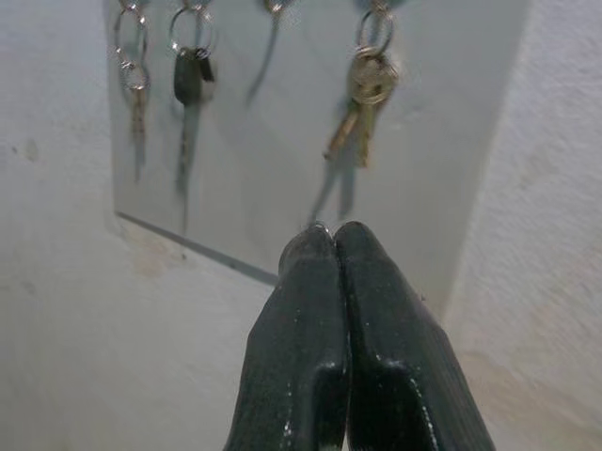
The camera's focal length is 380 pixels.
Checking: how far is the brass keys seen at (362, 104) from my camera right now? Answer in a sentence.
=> Its depth is about 19.3cm.
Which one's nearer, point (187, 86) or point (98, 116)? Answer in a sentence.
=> Point (187, 86) is closer.
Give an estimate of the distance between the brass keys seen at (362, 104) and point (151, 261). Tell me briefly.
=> Close to 22.5cm.
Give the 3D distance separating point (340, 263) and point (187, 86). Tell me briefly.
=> About 21.2cm.
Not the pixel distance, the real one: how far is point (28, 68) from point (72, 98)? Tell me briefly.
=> Estimated: 7.3cm.
